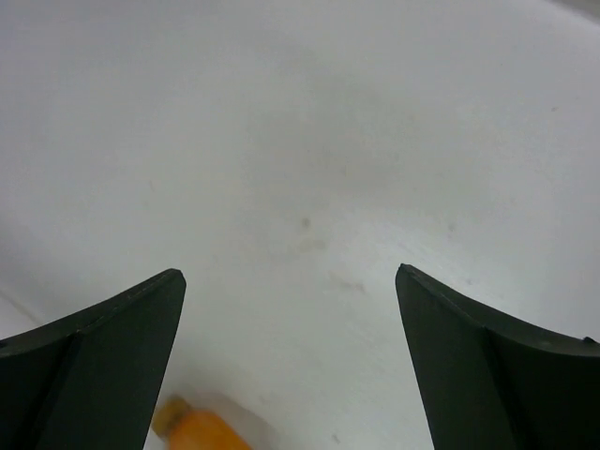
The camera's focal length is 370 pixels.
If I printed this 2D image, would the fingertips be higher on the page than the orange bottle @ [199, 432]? yes
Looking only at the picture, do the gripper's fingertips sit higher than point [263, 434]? yes
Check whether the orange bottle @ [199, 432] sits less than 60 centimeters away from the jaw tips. yes
